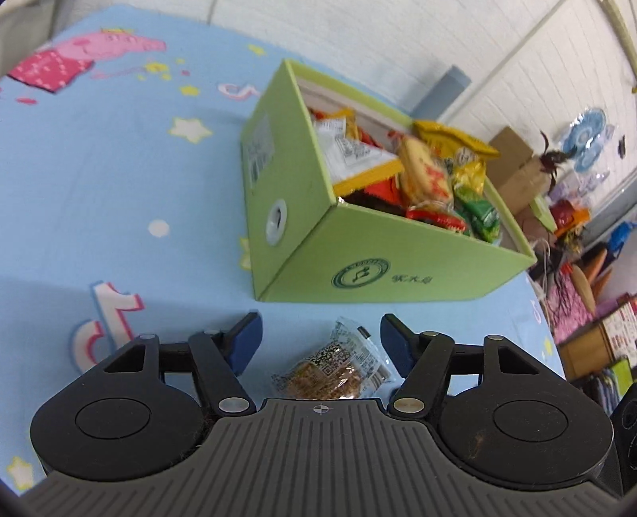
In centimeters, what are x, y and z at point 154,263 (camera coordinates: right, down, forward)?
(-9.8, 0.8, 15.3)

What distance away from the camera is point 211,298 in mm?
162

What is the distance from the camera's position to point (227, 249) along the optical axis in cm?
18.6

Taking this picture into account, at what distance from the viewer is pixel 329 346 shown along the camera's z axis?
0.158 meters

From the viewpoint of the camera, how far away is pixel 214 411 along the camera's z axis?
0.060 meters

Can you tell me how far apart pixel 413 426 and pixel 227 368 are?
2.06 inches

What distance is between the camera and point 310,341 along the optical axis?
181 mm

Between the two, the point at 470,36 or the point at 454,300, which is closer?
the point at 454,300

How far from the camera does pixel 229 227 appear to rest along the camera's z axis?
19.7 cm

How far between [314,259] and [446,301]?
0.198 metres

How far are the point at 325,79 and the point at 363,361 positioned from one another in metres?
0.214

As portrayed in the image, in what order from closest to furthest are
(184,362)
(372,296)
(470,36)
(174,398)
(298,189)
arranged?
1. (174,398)
2. (184,362)
3. (298,189)
4. (372,296)
5. (470,36)

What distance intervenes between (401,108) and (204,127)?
57.8 cm

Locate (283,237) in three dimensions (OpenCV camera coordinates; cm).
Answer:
(-2.1, -0.7, 15.0)

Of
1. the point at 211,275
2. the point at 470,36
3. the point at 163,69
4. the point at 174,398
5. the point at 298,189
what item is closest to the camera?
the point at 174,398

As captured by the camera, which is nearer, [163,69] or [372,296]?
[372,296]

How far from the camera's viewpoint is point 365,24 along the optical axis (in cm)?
48.1

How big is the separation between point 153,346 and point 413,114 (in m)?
0.700

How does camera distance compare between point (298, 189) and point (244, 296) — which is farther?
point (244, 296)

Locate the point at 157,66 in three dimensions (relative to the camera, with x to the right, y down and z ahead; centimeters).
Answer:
(-19.5, -21.5, 25.8)

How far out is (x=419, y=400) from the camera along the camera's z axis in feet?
0.203

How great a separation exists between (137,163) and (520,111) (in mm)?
1019

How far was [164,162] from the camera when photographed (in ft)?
0.640
